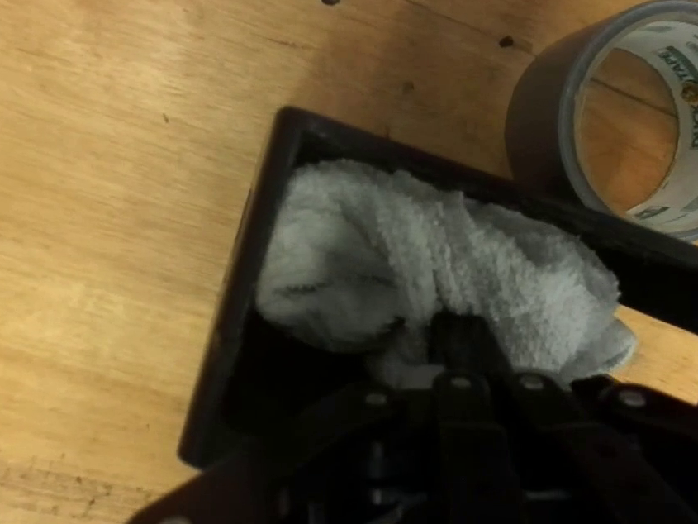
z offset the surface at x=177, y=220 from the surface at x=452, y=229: 8.7 cm
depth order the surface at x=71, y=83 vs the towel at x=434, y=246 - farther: the surface at x=71, y=83
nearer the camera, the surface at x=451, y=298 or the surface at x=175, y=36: the surface at x=451, y=298
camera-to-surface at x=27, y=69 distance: 23.4 cm
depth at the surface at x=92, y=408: 25.5 cm
